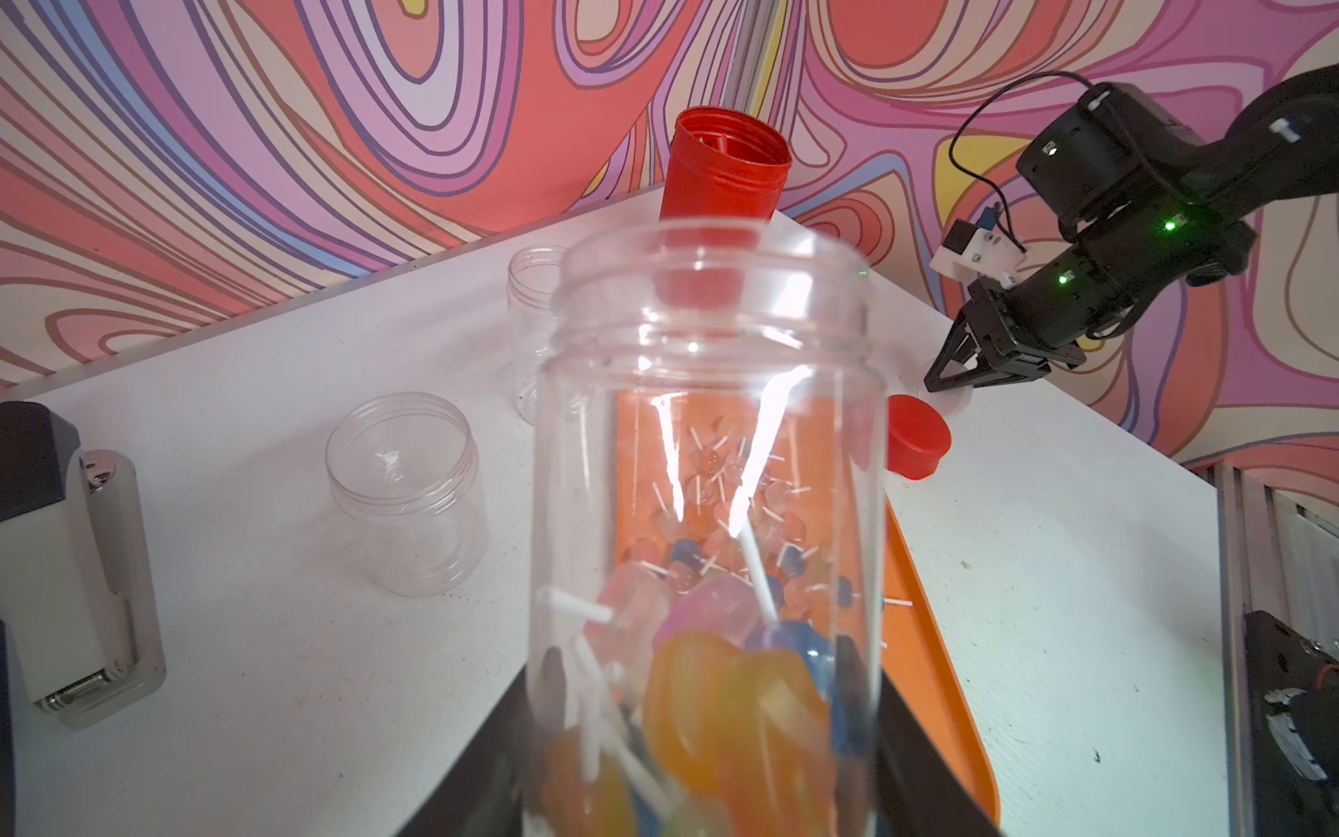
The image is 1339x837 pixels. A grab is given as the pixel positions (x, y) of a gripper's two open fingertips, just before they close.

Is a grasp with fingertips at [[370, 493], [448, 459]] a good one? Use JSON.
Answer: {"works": false, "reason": "too_narrow"}

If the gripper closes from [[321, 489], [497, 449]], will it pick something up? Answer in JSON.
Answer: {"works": true}

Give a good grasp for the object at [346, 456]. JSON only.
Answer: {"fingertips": [[313, 511], [494, 446]]}

